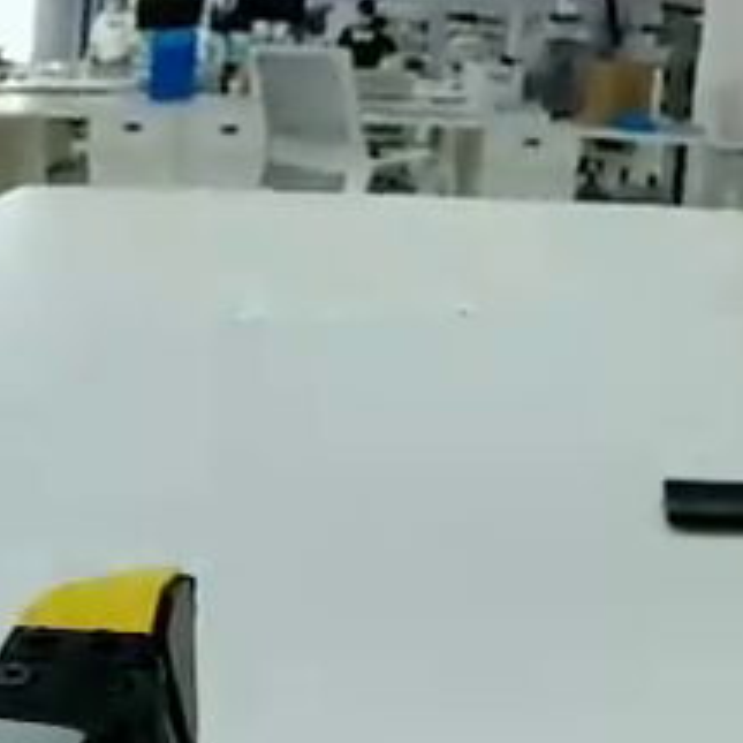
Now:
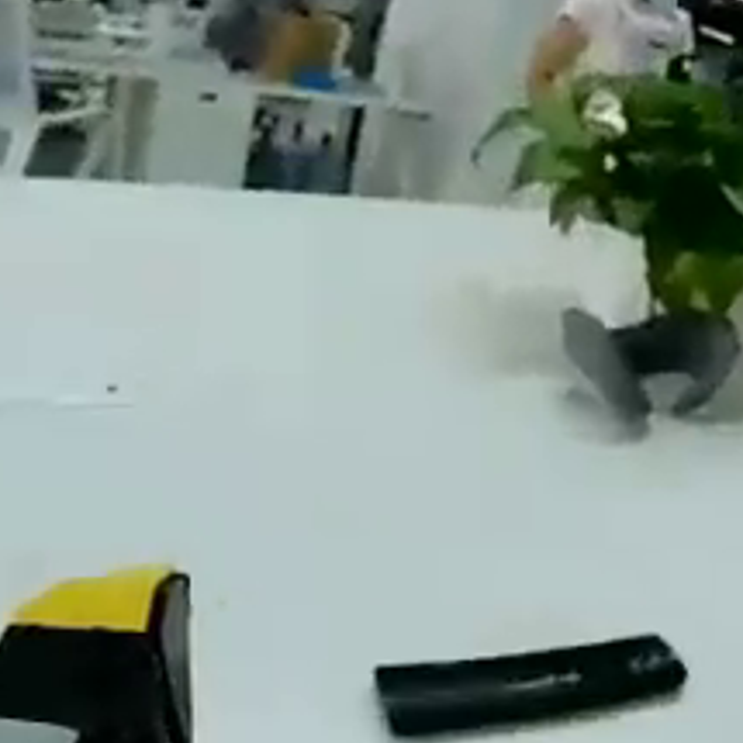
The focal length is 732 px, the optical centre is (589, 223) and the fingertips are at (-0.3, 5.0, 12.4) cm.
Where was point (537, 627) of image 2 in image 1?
out of view
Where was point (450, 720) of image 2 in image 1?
[723, 523]
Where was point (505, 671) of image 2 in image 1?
out of view
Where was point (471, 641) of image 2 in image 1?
out of view
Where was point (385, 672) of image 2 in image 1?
[672, 483]
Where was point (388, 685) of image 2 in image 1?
[673, 494]
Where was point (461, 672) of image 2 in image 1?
[735, 490]
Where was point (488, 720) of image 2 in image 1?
out of view
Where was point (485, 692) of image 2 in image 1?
out of view
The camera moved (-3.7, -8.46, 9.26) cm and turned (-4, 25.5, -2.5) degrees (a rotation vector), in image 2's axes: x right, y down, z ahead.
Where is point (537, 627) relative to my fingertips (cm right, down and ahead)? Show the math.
Match in image 1: out of view, so can't triangulate
Depth ~ 33.8 cm
Right of the camera ~ -2.7 cm
Down from the camera ~ 20.9 cm
Offset = (right, down, depth) - fingertips = (-2.7, 20.9, 33.8) - (-0.3, 5.0, 12.4) = (-2.4, 15.9, 21.4) cm
If I closed now, would that point be between the fingertips? no
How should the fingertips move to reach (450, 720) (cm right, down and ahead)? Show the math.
Match in image 1: (723, 523)
Lens distortion: too large to triangulate
Depth ~ 25.4 cm
Right of the camera ~ -5.9 cm
Down from the camera ~ 21.0 cm
Offset = (right, down, depth) - fingertips = (-5.9, 21.0, 25.4) - (-0.3, 5.0, 12.4) = (-5.6, 16.0, 13.0) cm
If I closed now, would that point be between the fingertips? no
